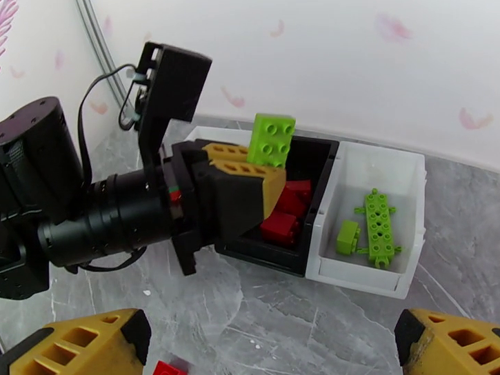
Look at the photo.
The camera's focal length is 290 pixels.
**Question:** If each half of the frame held a separate inventory, which half's inventory, left or right, would be missing the small brick located at (x=347, y=237)?
**Answer:** left

**Question:** In a horizontally flipped print of this photo, which half, left or right, should you tell a friend to check for the small brick located at (x=347, y=237)?
**Answer:** left

